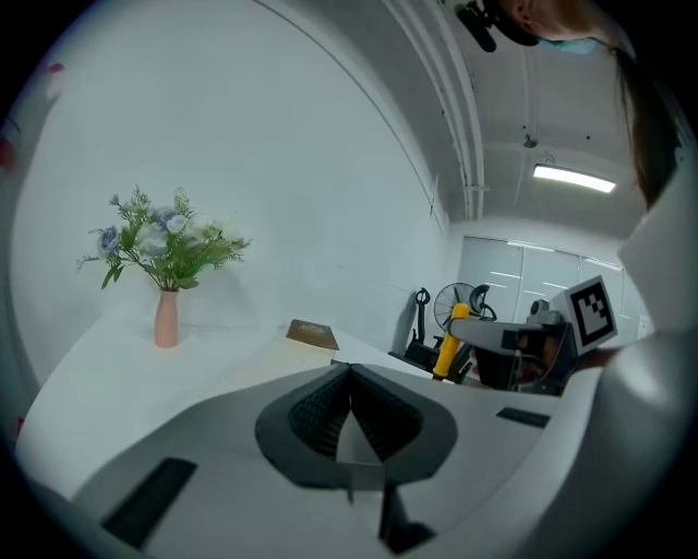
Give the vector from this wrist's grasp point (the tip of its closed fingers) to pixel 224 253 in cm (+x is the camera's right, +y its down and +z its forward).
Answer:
(-27.4, -10.9, 19.0)

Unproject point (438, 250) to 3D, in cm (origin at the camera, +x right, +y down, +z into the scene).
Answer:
(130.3, -42.7, 219.9)

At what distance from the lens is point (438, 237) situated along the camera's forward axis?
6.949 feet

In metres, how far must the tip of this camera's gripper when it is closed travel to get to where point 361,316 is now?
0.943

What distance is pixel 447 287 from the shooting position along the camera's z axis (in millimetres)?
2194

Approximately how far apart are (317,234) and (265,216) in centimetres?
23.5

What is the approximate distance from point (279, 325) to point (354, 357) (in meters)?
0.323

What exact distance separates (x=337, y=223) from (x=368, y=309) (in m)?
0.590

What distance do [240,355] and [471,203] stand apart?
3.118 meters

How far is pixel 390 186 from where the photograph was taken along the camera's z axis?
41.27 inches

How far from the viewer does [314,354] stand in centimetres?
33.9

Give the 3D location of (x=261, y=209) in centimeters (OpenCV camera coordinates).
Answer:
(-29.9, -24.2, 49.7)

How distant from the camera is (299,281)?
2.176 ft

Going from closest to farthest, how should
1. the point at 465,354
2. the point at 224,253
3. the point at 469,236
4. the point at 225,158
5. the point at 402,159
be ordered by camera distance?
the point at 224,253
the point at 225,158
the point at 465,354
the point at 402,159
the point at 469,236

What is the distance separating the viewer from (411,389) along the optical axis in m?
0.068

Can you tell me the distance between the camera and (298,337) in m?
0.479

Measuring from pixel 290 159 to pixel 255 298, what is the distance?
535 mm

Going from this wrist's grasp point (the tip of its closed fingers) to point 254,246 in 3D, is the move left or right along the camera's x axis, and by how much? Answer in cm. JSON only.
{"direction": "left", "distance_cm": 32.8}

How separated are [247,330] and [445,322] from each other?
7.905 feet

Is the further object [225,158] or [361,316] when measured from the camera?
[361,316]

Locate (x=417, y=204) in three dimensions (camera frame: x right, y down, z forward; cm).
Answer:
(64.7, -71.7, 142.3)

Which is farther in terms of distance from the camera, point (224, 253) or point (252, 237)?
point (252, 237)

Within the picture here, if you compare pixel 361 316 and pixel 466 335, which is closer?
pixel 466 335

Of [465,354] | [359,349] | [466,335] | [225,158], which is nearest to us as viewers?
[466,335]

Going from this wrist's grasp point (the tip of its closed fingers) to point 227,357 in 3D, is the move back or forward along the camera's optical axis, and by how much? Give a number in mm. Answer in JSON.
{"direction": "forward", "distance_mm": 223}

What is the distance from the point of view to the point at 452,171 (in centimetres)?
211.5

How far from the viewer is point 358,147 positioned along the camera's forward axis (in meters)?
0.763
